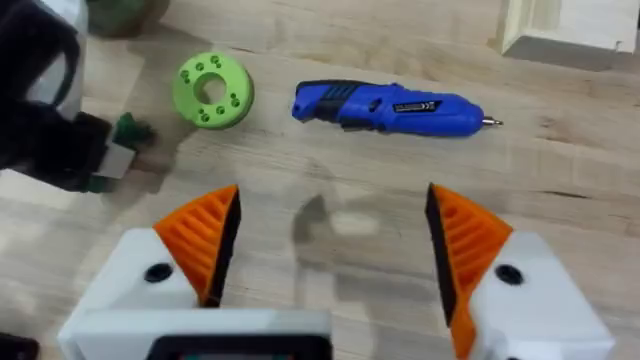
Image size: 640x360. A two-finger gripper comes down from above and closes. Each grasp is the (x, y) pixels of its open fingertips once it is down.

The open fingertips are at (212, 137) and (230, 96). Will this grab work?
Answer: No

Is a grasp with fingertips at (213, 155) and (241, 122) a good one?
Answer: No

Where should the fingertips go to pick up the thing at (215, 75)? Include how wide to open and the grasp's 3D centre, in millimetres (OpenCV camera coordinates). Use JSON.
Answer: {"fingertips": [[184, 128], [213, 96]], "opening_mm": 51, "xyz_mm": [-148, -73, 430]}

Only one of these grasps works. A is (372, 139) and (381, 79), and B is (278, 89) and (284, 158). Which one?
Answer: A

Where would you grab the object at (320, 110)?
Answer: [[382, 142], [387, 77]]

